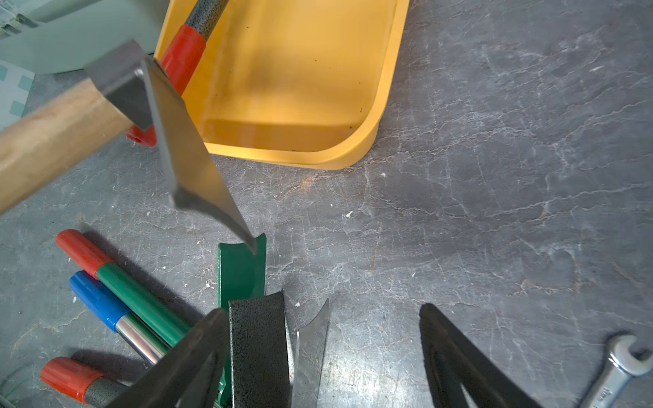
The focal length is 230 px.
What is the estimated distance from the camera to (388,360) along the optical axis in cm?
18.8

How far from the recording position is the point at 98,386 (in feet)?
0.813

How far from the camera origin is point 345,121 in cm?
23.6

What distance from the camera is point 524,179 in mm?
181

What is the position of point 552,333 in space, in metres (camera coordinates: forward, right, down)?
(0.160, 0.162, 0.089)

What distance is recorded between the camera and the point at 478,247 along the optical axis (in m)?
0.183

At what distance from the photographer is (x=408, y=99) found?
22.2 centimetres

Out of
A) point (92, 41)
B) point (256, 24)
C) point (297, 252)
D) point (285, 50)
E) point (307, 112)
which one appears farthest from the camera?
point (92, 41)

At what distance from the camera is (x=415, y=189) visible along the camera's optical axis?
0.205m

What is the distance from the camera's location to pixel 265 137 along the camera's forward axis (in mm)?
265

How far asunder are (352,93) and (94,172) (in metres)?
0.418

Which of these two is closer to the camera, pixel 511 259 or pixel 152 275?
pixel 511 259

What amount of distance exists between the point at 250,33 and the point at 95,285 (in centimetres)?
35.7

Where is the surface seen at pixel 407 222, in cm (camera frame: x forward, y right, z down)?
(20.3, 7.7, 2.0)

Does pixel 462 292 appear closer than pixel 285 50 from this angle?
Yes

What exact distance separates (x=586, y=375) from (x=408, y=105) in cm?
22.4

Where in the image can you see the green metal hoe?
[244, 275]

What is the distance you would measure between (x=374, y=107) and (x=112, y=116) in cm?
15.3
